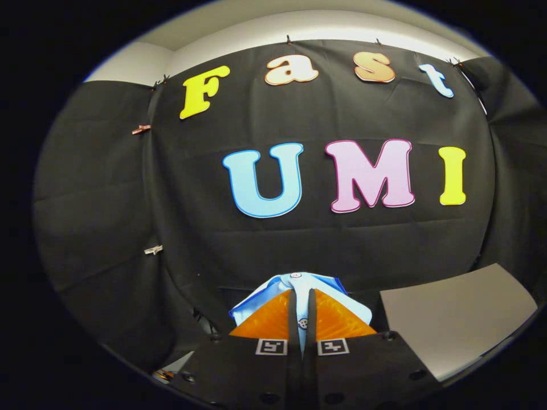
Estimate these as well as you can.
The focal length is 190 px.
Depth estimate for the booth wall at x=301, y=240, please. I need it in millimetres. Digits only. 747
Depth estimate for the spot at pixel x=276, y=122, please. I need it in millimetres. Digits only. 686
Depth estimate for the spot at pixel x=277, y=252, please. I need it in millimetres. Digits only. 778
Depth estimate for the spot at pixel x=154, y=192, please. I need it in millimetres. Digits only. 835
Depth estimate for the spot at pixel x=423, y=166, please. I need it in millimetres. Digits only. 569
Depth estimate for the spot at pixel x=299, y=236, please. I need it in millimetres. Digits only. 745
